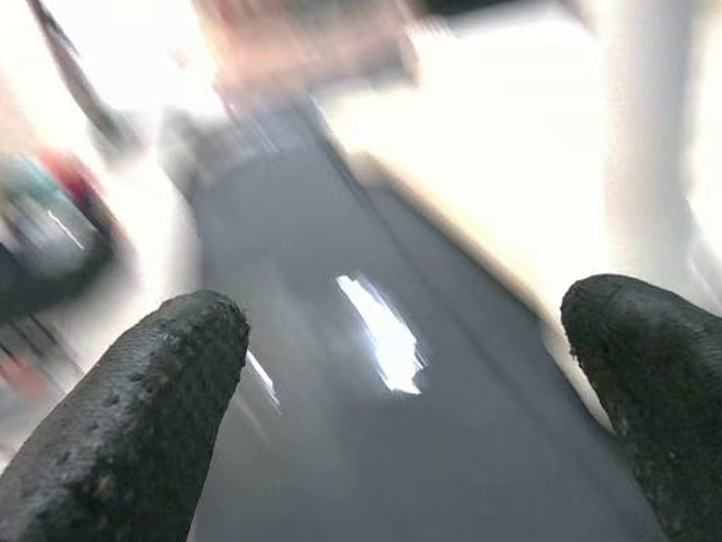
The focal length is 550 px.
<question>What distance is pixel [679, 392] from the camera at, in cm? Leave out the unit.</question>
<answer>7.0</answer>
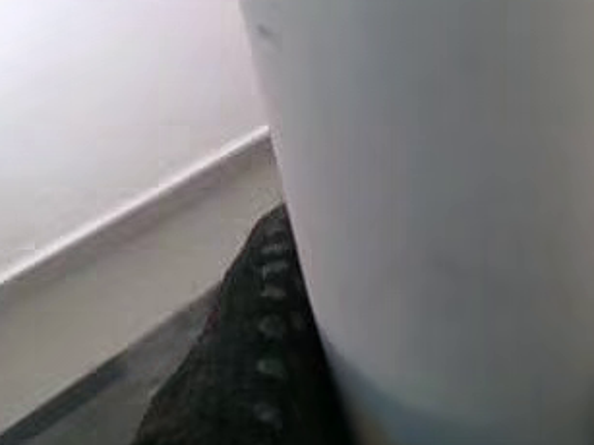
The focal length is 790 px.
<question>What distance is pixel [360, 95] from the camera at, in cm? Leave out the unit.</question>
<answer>5.4</answer>
